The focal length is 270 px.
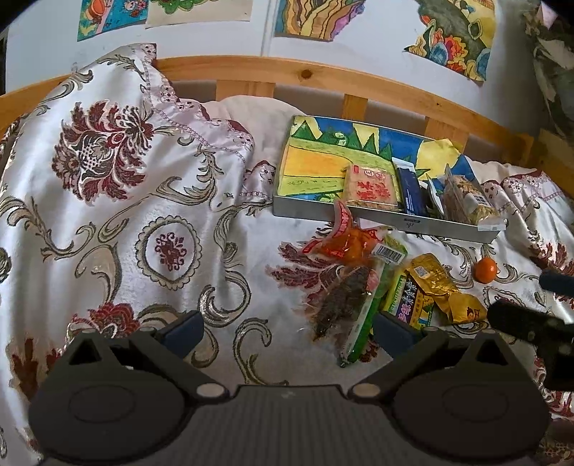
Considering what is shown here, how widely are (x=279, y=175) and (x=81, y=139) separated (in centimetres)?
28.3

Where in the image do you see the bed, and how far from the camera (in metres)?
[144, 215], 0.222 metres

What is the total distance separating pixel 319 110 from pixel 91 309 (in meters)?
0.511

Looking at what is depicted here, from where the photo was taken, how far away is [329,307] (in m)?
0.228

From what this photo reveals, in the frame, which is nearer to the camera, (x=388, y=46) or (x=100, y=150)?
(x=100, y=150)

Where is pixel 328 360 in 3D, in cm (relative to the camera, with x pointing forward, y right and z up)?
(19.5, 3.1, -8.8)

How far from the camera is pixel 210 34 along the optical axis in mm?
426

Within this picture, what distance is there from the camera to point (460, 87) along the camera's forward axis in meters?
0.461

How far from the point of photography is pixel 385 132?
1.557ft

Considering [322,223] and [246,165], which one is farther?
[246,165]

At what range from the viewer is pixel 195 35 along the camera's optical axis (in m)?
0.425

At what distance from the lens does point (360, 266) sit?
10.33 inches

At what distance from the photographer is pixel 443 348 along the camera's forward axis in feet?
0.256

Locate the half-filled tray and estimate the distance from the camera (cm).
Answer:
(359,215), 32.5 cm

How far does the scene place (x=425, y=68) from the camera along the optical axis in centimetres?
45.0

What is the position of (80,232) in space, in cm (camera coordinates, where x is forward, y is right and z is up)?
(20.9, -21.1, 1.6)

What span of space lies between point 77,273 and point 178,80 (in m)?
0.464

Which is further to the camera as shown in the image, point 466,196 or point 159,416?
point 466,196

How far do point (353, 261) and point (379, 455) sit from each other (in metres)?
0.244
